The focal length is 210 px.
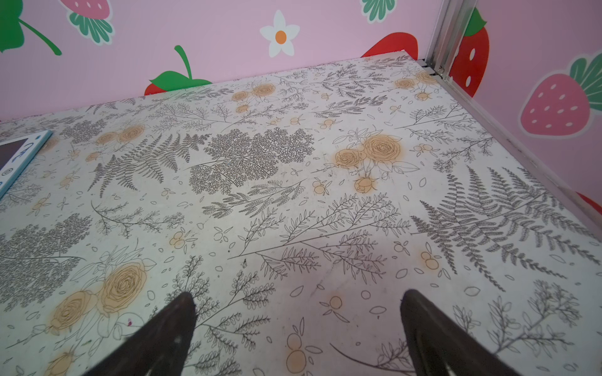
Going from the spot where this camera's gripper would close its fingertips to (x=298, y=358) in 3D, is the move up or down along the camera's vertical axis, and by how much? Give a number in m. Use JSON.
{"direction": "down", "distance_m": 0.064}

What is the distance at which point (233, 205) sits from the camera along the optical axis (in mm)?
233

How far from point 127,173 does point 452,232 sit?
385 millimetres

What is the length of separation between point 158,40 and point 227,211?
1.136 ft

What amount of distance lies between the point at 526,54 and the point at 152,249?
1.690 feet

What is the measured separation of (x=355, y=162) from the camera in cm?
25.1

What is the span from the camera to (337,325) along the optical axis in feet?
0.522

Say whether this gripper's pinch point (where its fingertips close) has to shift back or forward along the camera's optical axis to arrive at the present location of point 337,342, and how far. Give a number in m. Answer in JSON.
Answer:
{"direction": "forward", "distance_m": 0.058}

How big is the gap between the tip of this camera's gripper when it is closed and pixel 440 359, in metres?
0.054

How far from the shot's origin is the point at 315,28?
0.388 metres

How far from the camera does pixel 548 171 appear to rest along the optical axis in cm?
27.2

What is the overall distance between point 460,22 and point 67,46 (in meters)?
0.686

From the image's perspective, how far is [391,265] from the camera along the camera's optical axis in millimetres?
178

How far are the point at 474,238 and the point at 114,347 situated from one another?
0.309m

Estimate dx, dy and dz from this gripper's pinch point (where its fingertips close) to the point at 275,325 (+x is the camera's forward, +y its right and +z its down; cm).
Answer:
(6.7, -1.9, 4.9)

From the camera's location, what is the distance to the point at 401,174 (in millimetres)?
234

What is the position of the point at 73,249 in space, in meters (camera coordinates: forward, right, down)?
(0.220, -0.236, 0.061)

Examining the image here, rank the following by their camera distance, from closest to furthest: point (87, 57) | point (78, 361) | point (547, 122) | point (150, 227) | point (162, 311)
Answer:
point (162, 311) → point (78, 361) → point (150, 227) → point (547, 122) → point (87, 57)

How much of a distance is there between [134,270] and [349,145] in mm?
262

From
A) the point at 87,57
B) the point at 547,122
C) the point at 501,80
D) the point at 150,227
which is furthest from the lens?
the point at 87,57

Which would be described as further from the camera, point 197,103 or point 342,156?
point 197,103

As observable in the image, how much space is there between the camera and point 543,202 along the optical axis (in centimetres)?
20.0

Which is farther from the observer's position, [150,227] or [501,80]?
[501,80]

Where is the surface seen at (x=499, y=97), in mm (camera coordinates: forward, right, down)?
(330, 314, -131)

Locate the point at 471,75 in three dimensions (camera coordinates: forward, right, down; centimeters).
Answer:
(37.5, 30.6, -18.6)

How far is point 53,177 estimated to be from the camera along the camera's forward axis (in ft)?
0.950
